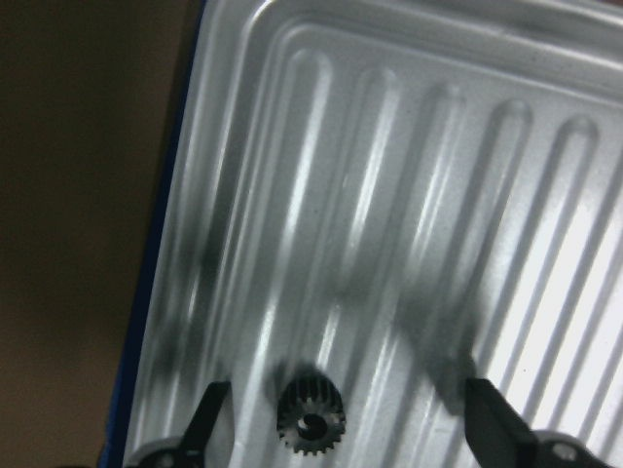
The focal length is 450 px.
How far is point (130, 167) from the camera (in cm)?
13.9
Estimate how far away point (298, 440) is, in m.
0.140
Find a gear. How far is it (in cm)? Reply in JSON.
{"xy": [310, 411], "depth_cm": 13.9}
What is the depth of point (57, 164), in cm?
13.9
